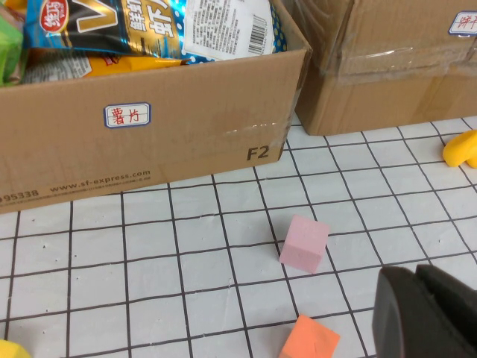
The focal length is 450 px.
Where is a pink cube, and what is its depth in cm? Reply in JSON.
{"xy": [307, 236], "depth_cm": 40.0}
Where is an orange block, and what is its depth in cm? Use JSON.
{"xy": [310, 339], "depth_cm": 34.0}
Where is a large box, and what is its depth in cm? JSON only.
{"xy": [216, 117], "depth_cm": 41.1}
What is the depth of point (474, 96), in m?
0.545
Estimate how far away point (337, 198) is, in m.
0.475
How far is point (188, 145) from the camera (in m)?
0.431
